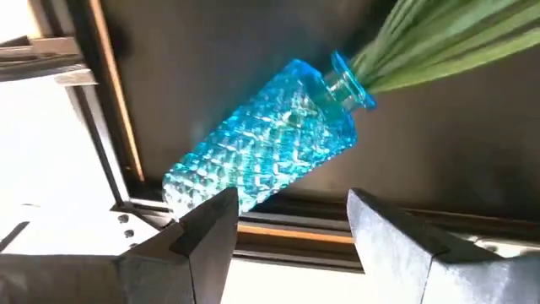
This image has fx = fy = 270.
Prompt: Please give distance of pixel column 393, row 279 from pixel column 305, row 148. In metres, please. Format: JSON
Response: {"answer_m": 0.080}

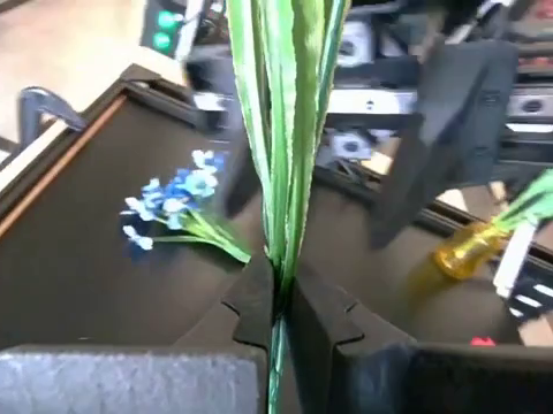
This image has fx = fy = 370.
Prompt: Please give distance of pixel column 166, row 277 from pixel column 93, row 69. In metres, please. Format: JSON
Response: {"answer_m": 2.063}

